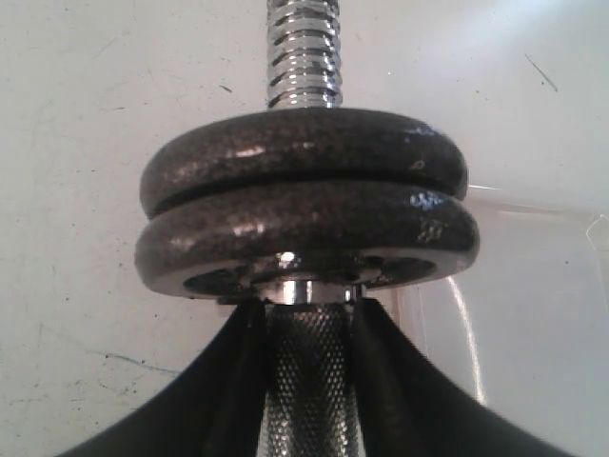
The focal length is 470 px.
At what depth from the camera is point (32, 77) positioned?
0.478 feet

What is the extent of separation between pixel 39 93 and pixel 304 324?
0.113 meters

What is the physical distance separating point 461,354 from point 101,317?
149 millimetres

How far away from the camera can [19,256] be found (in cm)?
13.0

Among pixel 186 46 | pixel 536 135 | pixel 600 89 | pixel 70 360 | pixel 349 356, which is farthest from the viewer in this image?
pixel 600 89

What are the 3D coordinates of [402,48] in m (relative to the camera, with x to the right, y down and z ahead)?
(0.051, -0.082, 0.243)

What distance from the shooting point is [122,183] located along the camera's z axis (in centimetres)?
15.0

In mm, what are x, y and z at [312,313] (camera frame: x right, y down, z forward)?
(2, 21, 92)

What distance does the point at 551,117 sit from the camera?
296mm

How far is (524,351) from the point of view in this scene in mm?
227

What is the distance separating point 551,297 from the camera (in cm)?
24.8

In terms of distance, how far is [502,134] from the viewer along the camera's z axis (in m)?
0.264

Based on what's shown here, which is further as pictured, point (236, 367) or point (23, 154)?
point (23, 154)

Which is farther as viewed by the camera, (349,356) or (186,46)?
(186,46)

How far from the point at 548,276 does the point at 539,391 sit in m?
0.060

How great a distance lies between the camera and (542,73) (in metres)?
0.307

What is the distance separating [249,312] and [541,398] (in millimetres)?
192

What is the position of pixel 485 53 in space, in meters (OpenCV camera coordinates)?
(0.108, -0.091, 0.281)

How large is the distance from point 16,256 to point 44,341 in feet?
0.080

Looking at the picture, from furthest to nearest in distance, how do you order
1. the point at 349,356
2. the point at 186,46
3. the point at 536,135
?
the point at 536,135 > the point at 186,46 > the point at 349,356

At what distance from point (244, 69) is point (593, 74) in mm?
286

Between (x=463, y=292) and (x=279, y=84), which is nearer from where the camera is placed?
(x=279, y=84)

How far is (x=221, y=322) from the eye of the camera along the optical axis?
154 mm
